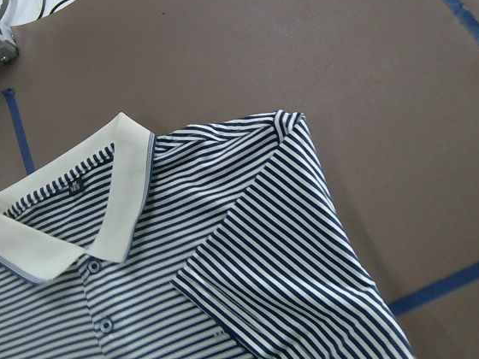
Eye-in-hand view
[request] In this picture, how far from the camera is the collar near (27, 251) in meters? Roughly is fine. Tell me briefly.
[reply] 0.35 m, roughly.
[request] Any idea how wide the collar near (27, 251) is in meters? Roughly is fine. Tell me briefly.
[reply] 0.16 m
